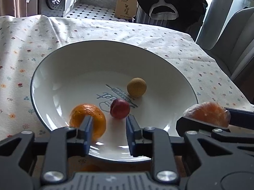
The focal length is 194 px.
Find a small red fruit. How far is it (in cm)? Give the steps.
Position in the image: (119, 108)
Edges: (116, 119), (123, 99)
Span in pixels = sqrt((123 - 116)**2 + (119 - 99)**2) = 21 px
True span ~ 2.5 cm
Distance from the camera = focal length * true span / span in pixels = 194 * 2.5 / 21 = 23.1 cm
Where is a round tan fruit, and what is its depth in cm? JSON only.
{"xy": [136, 87], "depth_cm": 25.9}
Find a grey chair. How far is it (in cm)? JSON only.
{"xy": [248, 41], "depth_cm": 88.0}
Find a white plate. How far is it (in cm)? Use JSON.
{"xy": [66, 67], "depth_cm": 26.6}
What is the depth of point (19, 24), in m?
0.37
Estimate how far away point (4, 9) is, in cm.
102.4
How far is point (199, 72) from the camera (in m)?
0.36
